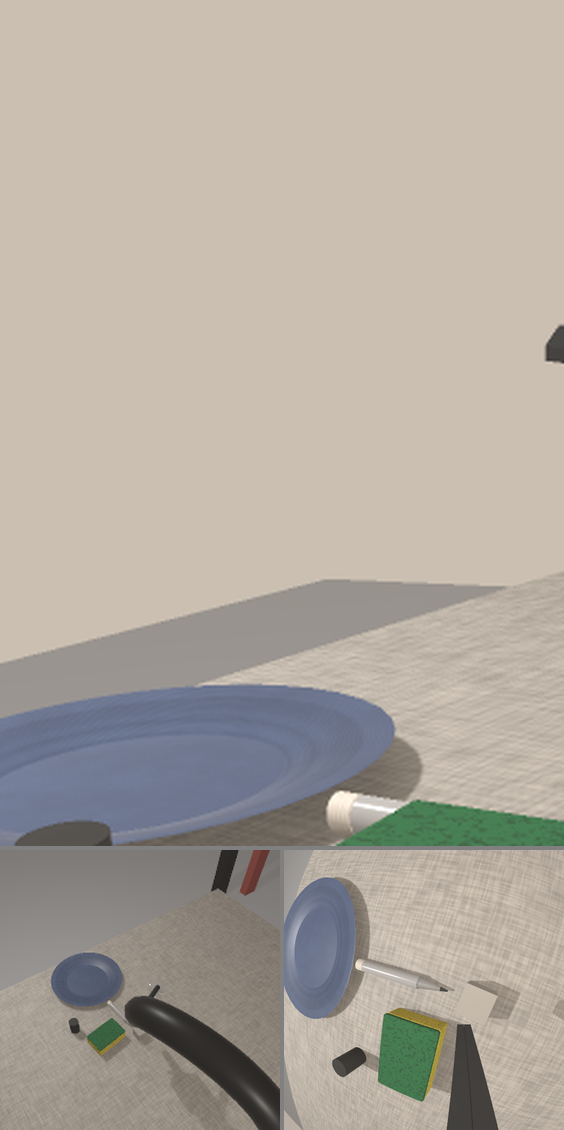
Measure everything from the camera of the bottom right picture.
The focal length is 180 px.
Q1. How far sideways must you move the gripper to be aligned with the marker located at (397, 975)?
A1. left by 6.9 centimetres

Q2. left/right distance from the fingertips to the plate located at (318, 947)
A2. left by 23.7 centimetres

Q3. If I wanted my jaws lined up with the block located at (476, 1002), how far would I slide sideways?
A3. right by 2.1 centimetres

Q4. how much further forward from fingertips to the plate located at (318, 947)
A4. 18.8 centimetres

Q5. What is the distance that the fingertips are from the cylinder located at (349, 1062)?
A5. 21.4 centimetres

